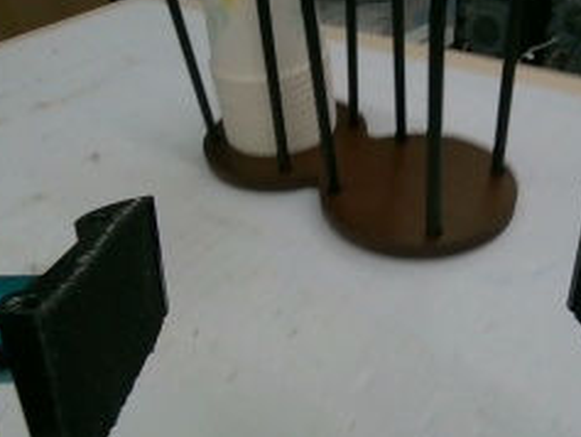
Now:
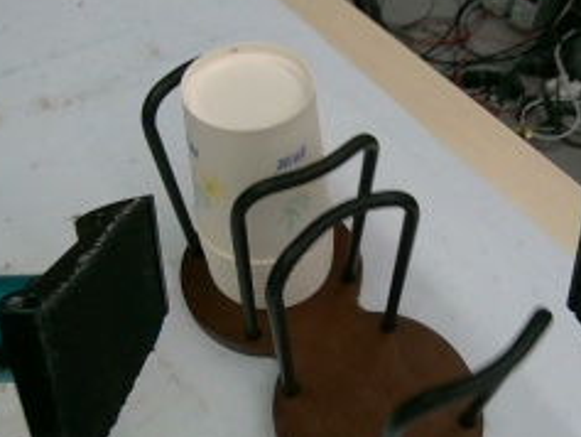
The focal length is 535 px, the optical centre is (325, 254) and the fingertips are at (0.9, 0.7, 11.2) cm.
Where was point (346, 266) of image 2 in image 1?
[350, 119]
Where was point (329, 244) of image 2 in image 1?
[332, 112]
